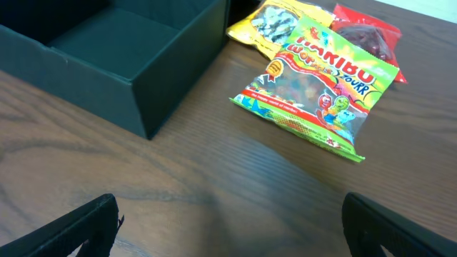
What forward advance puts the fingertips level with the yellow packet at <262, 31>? About 280 millimeters
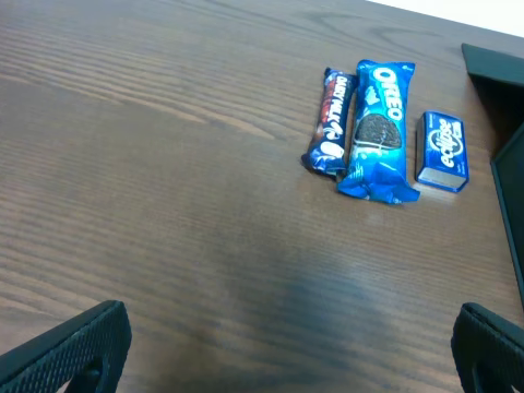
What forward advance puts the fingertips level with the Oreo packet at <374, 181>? About 168 millimeters
